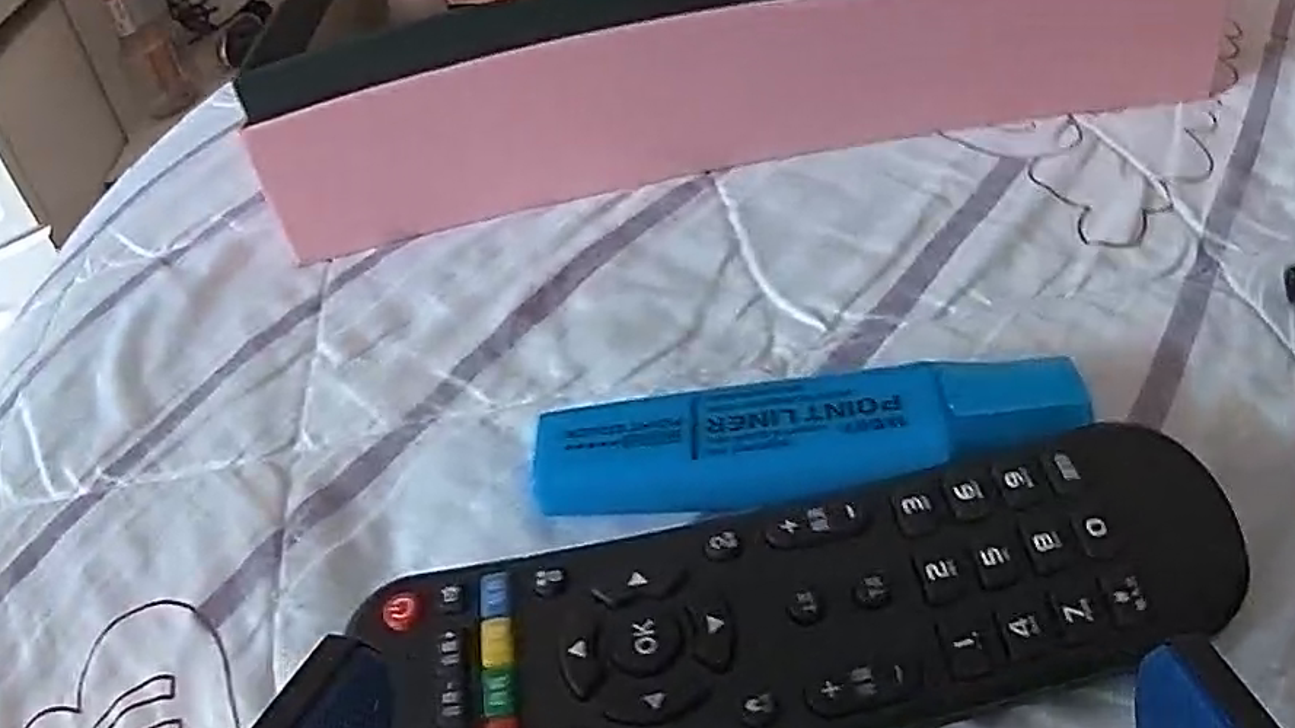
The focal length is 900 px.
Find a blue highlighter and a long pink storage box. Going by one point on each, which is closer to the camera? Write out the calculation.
Blue highlighter: pixel (809, 428), depth ≈ 15.6 cm
Long pink storage box: pixel (750, 108), depth ≈ 22.7 cm
Depths: 15.6 < 22.7
Answer: blue highlighter
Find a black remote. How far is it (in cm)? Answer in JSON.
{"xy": [793, 618], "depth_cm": 13.0}
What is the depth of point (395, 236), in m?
0.23
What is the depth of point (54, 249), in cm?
78.0
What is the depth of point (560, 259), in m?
0.21
